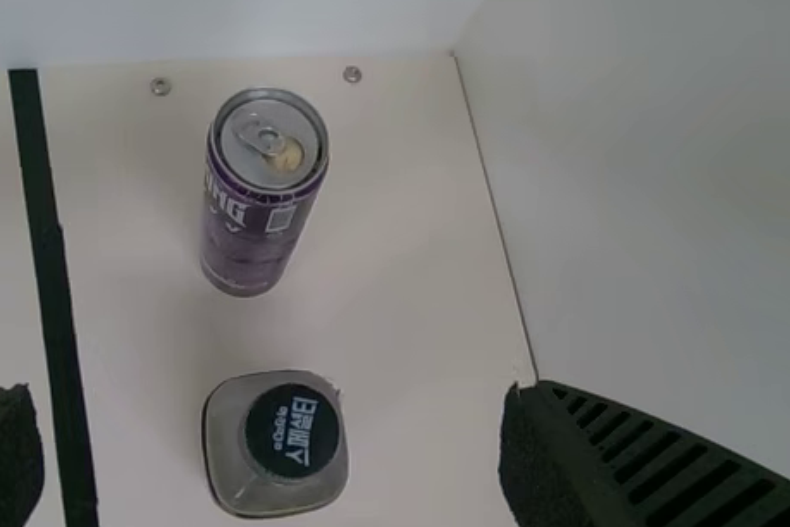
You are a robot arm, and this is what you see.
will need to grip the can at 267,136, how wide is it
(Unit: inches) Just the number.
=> 2.1
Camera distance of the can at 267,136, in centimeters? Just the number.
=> 31.0
